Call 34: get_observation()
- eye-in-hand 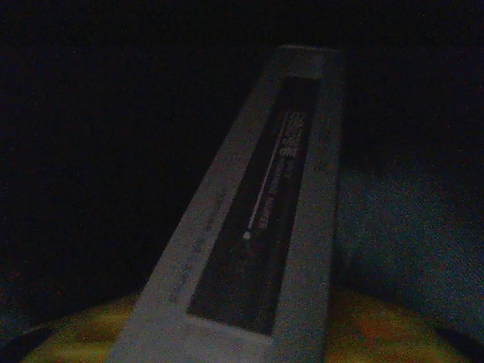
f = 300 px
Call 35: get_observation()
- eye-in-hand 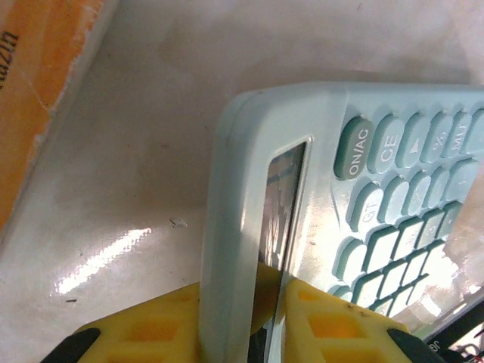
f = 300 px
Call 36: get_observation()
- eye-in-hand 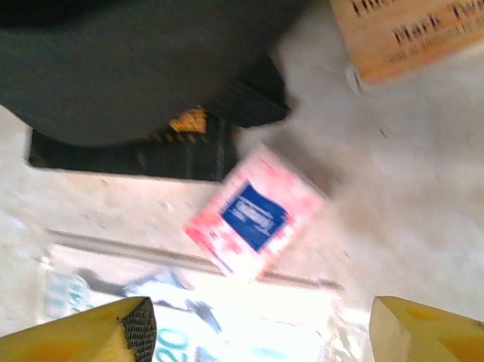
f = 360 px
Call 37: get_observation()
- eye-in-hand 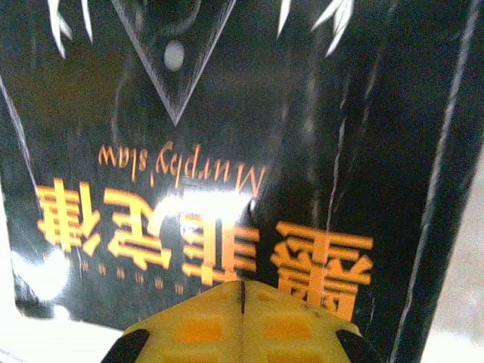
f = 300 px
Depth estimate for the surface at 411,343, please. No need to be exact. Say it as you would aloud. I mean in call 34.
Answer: Six centimetres.
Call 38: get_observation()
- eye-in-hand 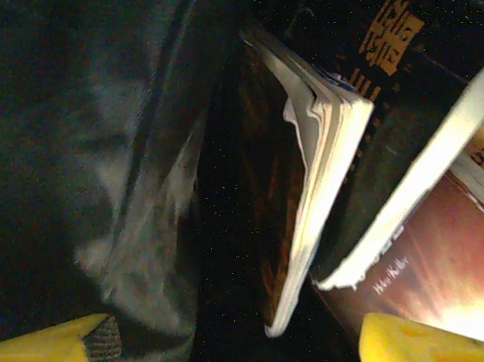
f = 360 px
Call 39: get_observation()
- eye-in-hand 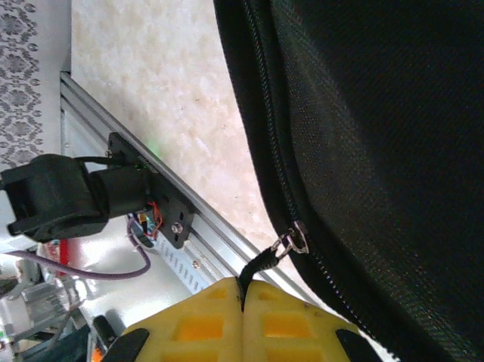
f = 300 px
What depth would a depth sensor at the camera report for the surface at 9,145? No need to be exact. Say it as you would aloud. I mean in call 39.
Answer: Fifty-five centimetres.
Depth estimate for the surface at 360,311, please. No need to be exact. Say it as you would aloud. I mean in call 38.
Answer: Twenty-one centimetres.
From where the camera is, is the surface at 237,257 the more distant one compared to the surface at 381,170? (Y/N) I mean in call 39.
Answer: Y.
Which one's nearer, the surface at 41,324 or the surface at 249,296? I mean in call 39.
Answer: The surface at 249,296.
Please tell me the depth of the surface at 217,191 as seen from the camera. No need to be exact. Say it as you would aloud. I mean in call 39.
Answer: Thirty-one centimetres.
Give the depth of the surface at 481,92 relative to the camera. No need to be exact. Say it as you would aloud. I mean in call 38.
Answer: Twelve centimetres.
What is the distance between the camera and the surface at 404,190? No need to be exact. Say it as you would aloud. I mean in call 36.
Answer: Twenty-one centimetres.
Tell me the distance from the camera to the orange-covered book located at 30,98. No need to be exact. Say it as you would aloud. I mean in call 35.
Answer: Five centimetres.
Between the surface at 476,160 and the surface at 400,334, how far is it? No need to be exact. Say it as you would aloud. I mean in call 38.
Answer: Eleven centimetres.
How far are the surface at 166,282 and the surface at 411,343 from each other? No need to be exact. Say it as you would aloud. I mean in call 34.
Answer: Five centimetres.
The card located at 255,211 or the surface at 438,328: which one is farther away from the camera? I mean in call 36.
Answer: The card located at 255,211.
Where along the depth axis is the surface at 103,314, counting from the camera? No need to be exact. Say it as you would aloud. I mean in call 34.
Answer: Seven centimetres.
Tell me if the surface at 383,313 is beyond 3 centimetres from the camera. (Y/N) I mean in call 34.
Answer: Y.
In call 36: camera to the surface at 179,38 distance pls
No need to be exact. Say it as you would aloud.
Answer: Fourteen centimetres.
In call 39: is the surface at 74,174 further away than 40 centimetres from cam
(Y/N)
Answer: N.
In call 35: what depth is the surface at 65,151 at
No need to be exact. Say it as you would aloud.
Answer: Nine centimetres.
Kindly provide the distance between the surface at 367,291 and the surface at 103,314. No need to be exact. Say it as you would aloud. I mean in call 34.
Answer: Twenty-one centimetres.
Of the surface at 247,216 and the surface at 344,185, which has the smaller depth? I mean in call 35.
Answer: The surface at 247,216.
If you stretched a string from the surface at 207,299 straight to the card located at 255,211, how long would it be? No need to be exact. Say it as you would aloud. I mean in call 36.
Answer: Eight centimetres.
